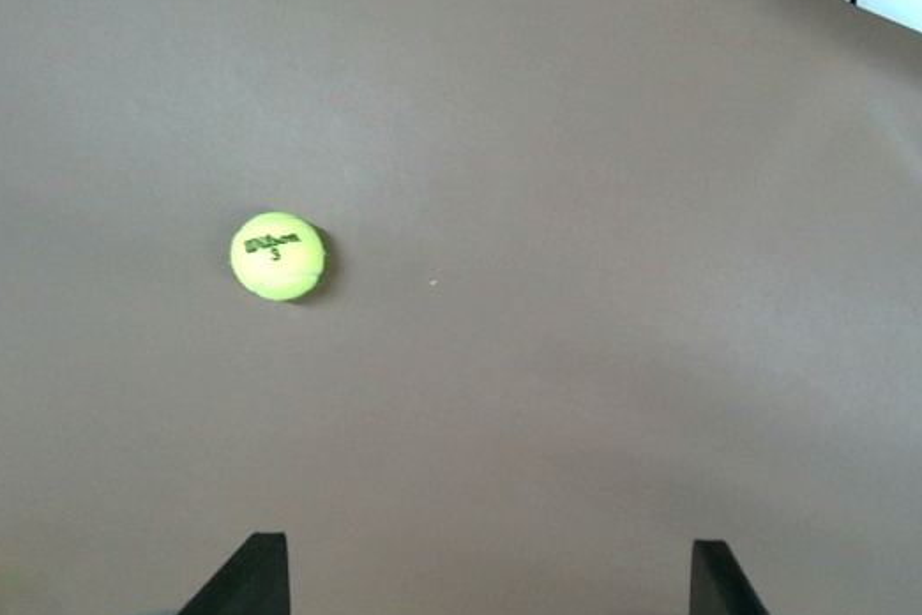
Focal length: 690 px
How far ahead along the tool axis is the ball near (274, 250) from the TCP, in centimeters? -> 35.9
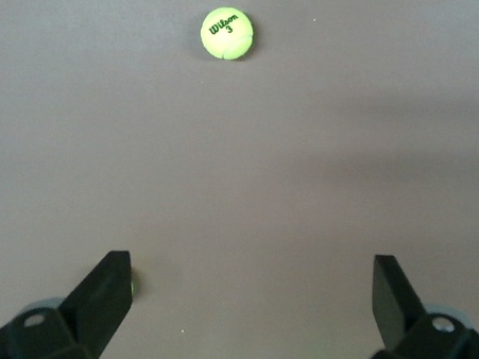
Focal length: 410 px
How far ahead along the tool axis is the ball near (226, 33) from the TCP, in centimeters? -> 37.5
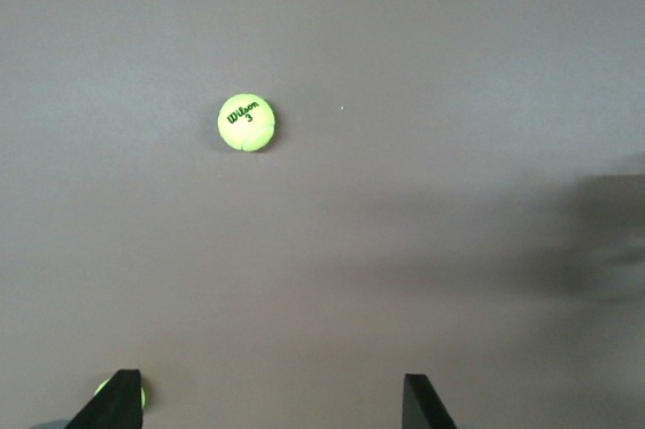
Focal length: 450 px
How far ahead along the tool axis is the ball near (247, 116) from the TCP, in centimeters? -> 37.0
